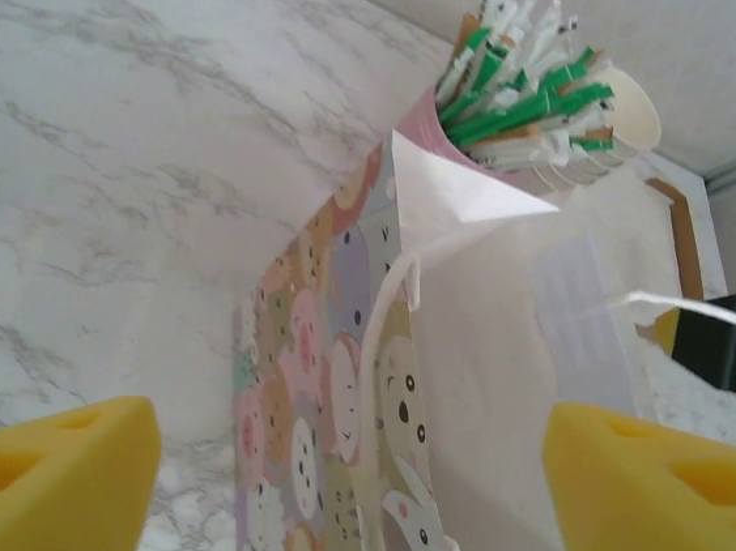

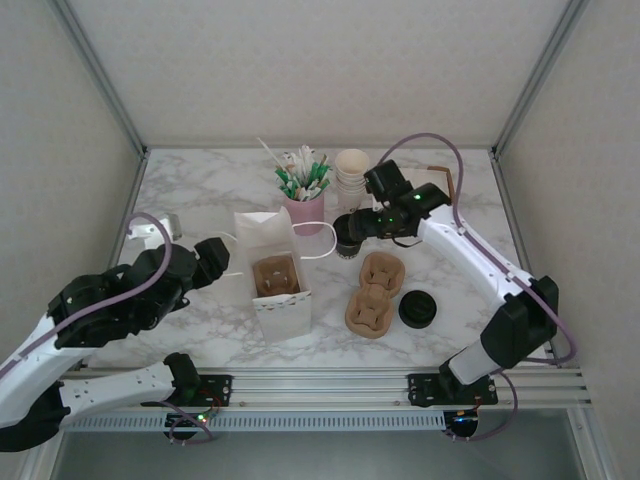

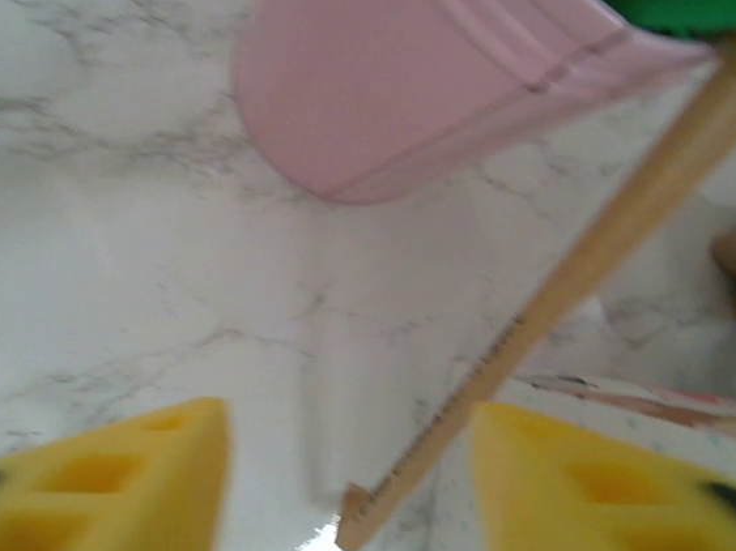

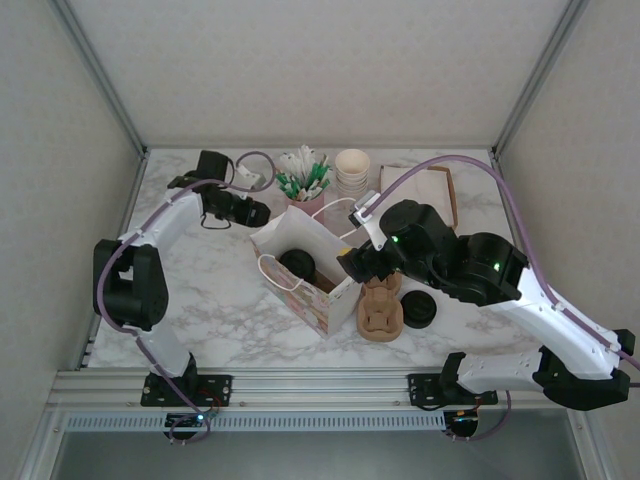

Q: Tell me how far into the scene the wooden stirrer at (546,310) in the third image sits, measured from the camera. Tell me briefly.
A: About 10.8 cm from the camera.
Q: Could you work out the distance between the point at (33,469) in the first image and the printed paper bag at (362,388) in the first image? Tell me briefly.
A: Looks like 14.1 cm.
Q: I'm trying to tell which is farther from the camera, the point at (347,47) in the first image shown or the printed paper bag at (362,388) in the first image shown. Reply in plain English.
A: The point at (347,47) in the first image shown, by depth.
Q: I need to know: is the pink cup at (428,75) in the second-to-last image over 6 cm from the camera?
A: yes
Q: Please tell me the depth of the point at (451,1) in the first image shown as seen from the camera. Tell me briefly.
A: Approximately 66.2 cm.
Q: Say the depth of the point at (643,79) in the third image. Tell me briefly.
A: Maybe 9.1 cm.
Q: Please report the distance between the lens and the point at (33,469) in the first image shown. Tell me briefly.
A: 6.5 cm or so.
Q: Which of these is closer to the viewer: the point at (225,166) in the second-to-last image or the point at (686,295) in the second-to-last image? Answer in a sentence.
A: The point at (225,166) in the second-to-last image is closer.
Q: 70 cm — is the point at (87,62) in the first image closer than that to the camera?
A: yes
